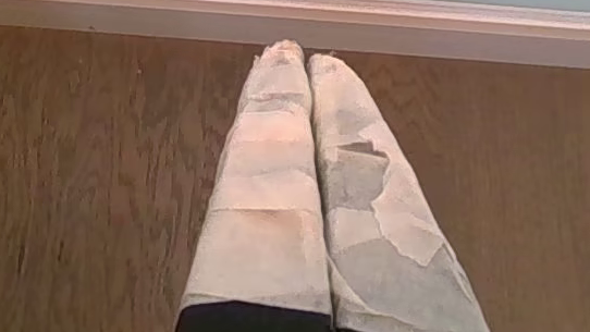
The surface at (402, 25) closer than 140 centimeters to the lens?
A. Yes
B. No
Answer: A. Yes
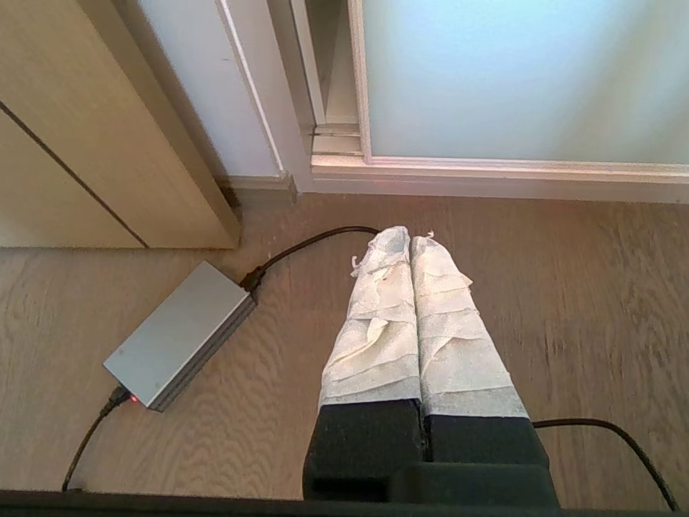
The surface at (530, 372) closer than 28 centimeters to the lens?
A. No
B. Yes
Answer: A. No
